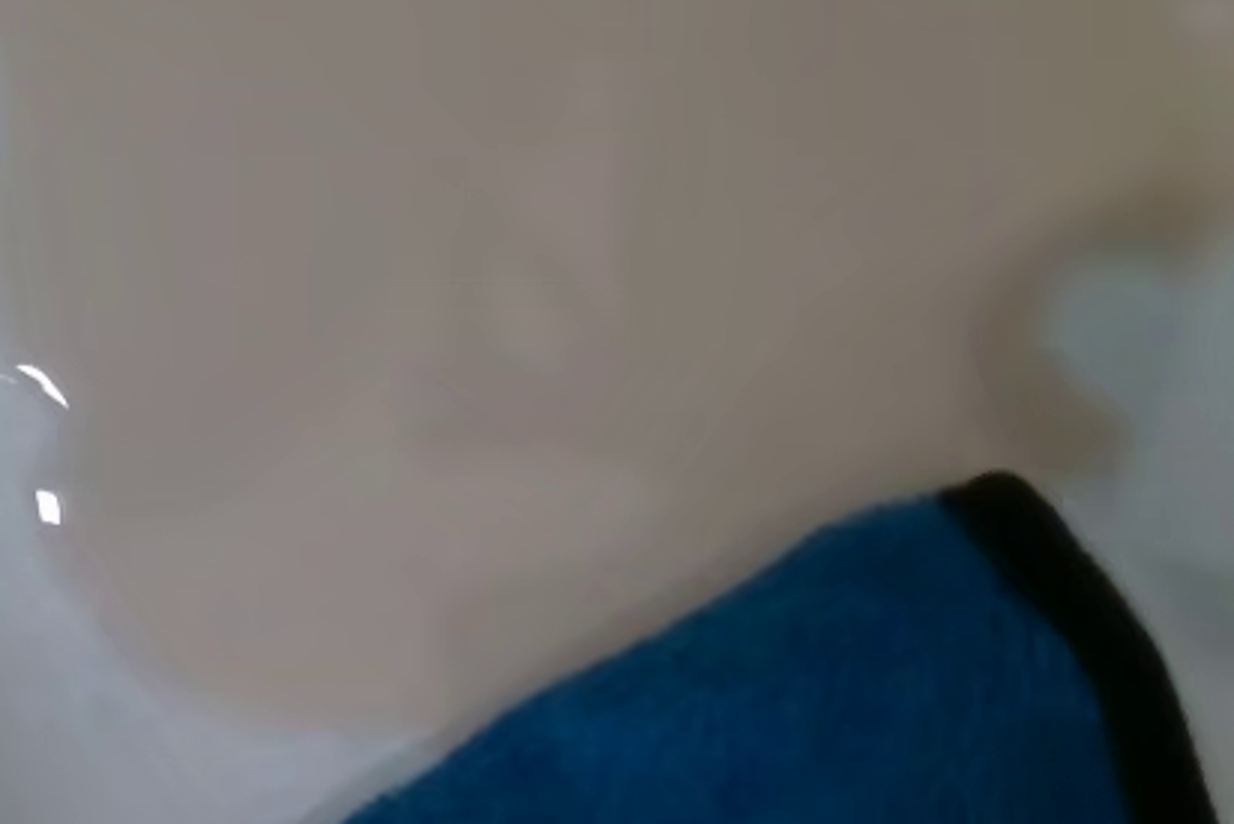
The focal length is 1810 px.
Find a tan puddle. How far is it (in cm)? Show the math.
Position in the image: (588, 37)
Endpoints: (10, 154), (1193, 154)
Span in the image = 1193 - 10 = 1183 px
True span: about 12.9 cm
Depth = focal length * true span / span in the image = 1810 * 12.9 / 1183 = 19.7 cm
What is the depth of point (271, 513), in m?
0.198
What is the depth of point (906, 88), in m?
0.200
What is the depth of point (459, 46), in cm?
20.1
